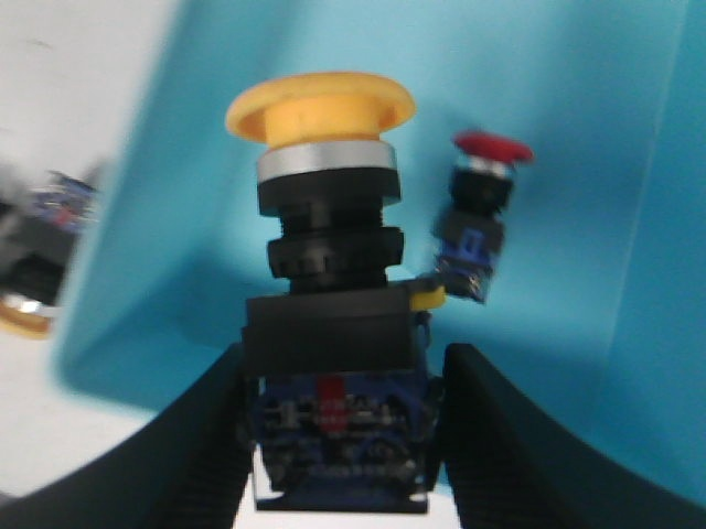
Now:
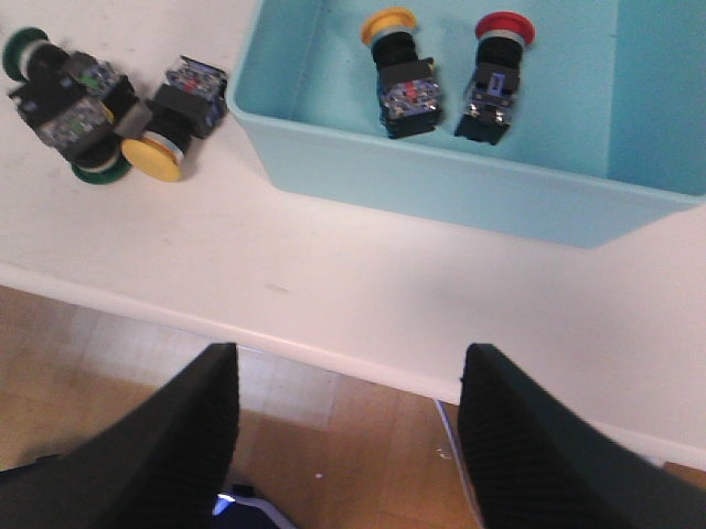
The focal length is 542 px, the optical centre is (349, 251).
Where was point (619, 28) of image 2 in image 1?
[665, 129]
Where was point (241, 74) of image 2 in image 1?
[71, 325]
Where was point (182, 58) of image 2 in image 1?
[55, 174]
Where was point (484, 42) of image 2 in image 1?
[463, 174]
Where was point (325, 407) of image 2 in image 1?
hidden
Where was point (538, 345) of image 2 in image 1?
out of view
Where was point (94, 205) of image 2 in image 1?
out of view
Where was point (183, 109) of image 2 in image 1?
[55, 254]
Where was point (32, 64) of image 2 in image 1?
out of view
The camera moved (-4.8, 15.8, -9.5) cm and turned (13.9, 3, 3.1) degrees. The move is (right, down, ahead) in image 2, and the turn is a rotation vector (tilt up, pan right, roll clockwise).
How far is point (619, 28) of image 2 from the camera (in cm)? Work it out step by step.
In image 1: (665, 129)
Lens distortion: small
Without the rotation = (665, 129) rotated by (-13.9, -3, -3.1) degrees = (617, 249)
Parallax in y = 249 - 28 = 221 px
Pixels from centre = 249 - 251 = -2 px
Depth = (focal length * move down - pixels from centre * move ahead) / parallax = (542 * 15.8 - (-2) * (-9.5)) / 221 = (8563.6 - 19) / 221 = 8544.6 / 221 = 38.7 cm
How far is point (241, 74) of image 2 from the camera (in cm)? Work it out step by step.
In image 1: (71, 325)
Lens distortion: small
Without the rotation = (71, 325) rotated by (-13.9, -3, -3.1) degrees = (21, 489)
Parallax in y = 489 - 74 = 415 px
Pixels from centre = 489 - 251 = 238 px
Depth = (focal length * move down - pixels from centre * move ahead) / parallax = (542 * 15.8 - 238 * (-9.5)) / 415 = (8563.6 - (-2261)) / 415 = 10824.6 / 415 = 26.1 cm
